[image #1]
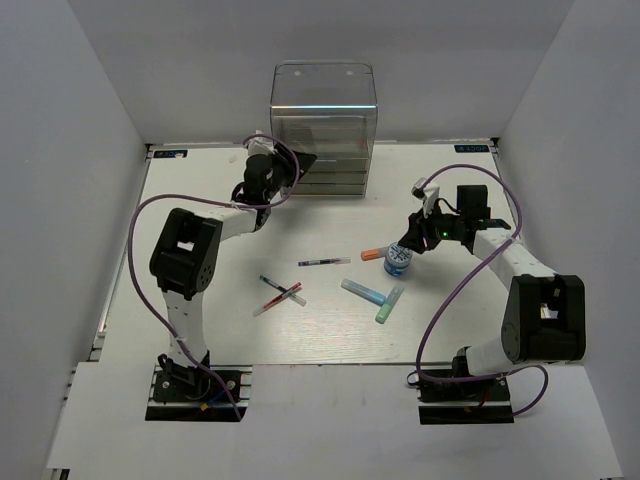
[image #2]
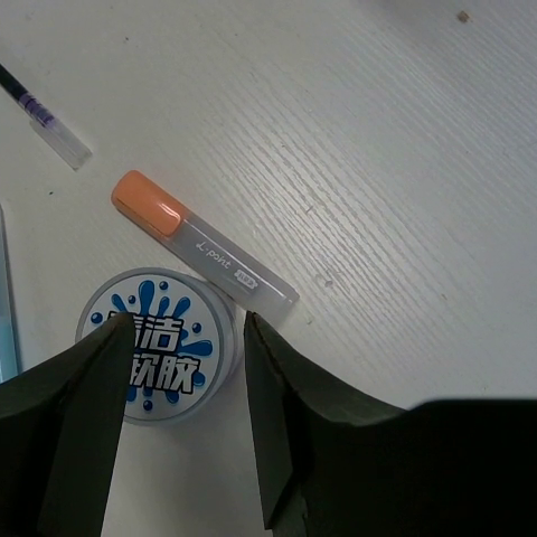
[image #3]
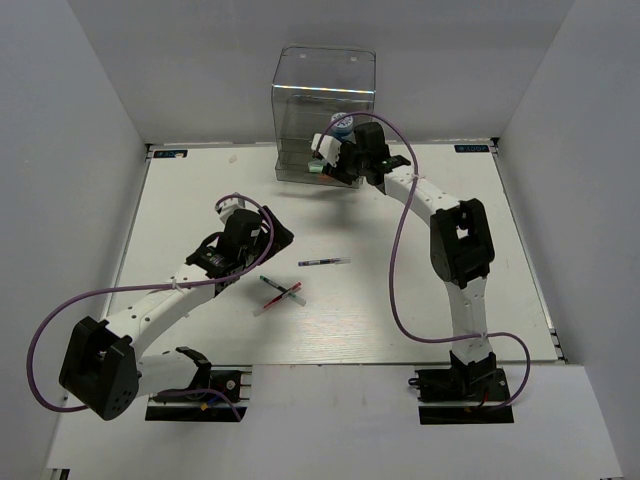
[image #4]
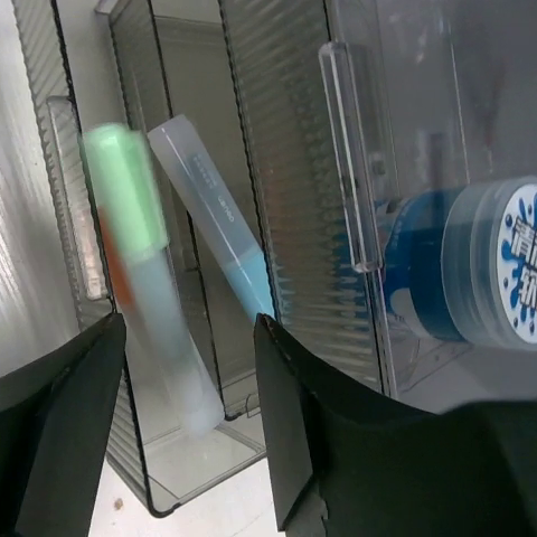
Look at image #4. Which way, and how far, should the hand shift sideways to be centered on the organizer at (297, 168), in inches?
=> Right by 1.5 in.
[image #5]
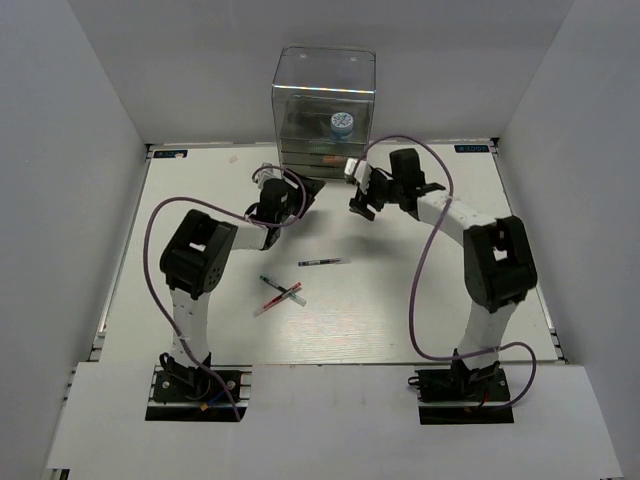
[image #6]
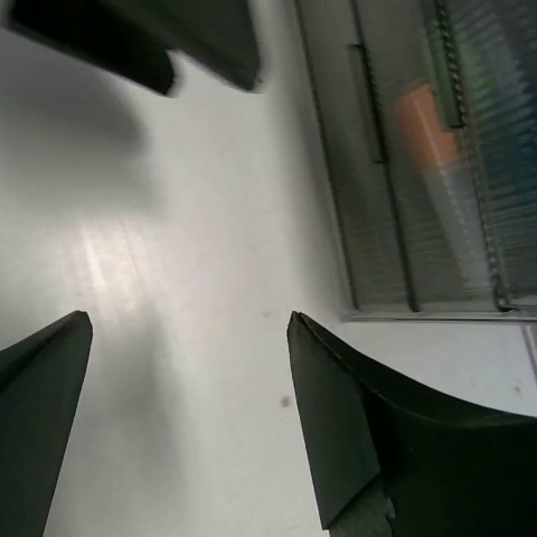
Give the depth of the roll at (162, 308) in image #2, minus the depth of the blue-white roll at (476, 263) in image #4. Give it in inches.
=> 1.1 in.
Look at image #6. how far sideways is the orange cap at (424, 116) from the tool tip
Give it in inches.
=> Right by 4.4 in.
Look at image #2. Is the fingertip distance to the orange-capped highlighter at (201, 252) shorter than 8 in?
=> Yes.
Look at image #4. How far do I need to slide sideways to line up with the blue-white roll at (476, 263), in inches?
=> Right by 3.8 in.
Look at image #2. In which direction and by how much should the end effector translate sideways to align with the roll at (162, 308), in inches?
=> Left by 0.5 in.
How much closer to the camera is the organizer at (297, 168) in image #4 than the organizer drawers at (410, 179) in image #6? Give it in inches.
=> 2.7 in.
